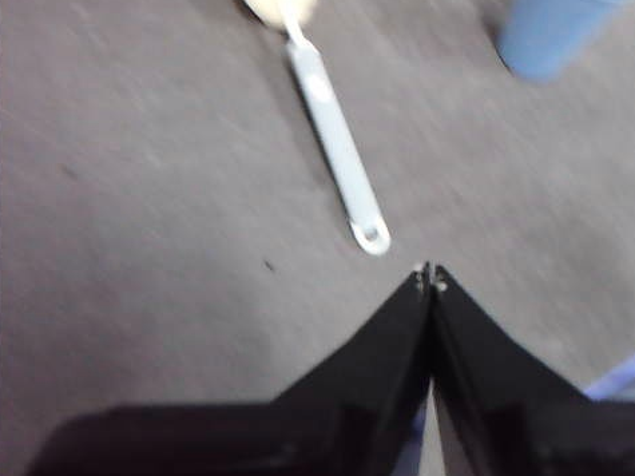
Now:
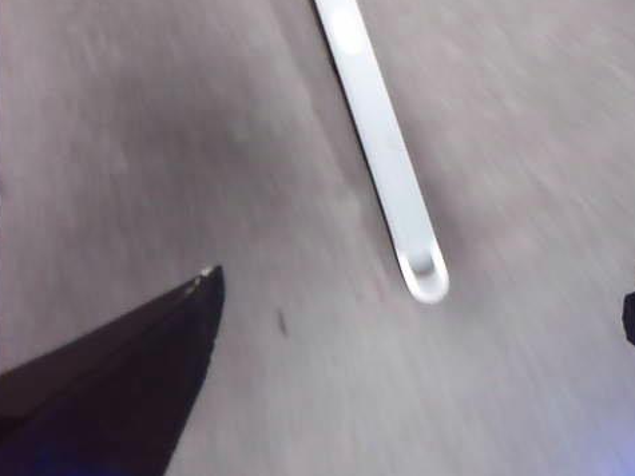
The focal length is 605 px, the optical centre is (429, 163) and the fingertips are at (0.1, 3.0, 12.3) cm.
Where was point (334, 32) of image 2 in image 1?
[309, 88]
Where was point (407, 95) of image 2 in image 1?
[358, 134]
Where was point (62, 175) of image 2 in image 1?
[115, 169]
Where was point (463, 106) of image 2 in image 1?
[398, 142]
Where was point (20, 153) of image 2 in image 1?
[85, 154]
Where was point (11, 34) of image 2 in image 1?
[81, 85]
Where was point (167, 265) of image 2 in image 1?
[187, 224]
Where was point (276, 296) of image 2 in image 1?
[265, 248]
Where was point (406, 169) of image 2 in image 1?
[360, 173]
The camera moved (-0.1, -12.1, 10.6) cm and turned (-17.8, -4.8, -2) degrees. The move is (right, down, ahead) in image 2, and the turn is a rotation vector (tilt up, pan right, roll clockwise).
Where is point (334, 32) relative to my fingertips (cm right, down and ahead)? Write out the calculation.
Same point in image 1: (309, 88)
Lens distortion: small
Without the rotation = (309, 88) rotated by (17.8, 4.8, 2) degrees = (359, -119)
Disparity in y = -119 - 32 = -151 px
Pixels from centre = -119 - 163 = -282 px
Depth = (focal length × move down - pixels from centre × move ahead) / disparity = (605 × (-12.1) - (-282) × 10.6) / (-151) = (-7320.5 - (-2989.2)) / (-151) = -4331.3 / (-151) = 28.7 cm
Right of the camera = (x - centre x) × depth / focal length = (334 - 429) × 28.7 / 605 = -4.5 cm
Down from the camera = (y - centre y) × depth / focal length = (32 - 163) × 28.7 / 605 = -6.2 cm
From the fingertips = (right, down, depth) - fingertips = (-4.5, -6.2, 28.7) - (0.1, 3.0, 12.3) = (-4.6, -9.2, 16.4) cm
Is that point where the fingertips would close? no
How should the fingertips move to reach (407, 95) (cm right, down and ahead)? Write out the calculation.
Same point in image 1: (358, 134)
Lens distortion: small
Without the rotation = (358, 134) rotated by (17.8, 4.8, 2) degrees = (411, -65)
Disparity in y = -65 - 95 = -160 px
Pixels from centre = -65 - 163 = -228 px
Depth = (focal length × move down - pixels from centre × move ahead) / disparity = (605 × (-12.1) - (-228) × 10.6) / (-160) = (-7320.5 - (-2416.8)) / (-160) = -4903.7 / (-160) = 30.6 cm
Right of the camera = (x - centre x) × depth / focal length = (407 - 429) × 30.6 / 605 = -1.1 cm
Down from the camera = (y - centre y) × depth / focal length = (95 - 163) × 30.6 / 605 = -3.4 cm
From the fingertips = (right, down, depth) - fingertips = (-1.1, -3.4, 30.6) - (0.1, 3.0, 12.3) = (-1.2, -6.4, 18.3) cm
Is that point where the fingertips would close? no
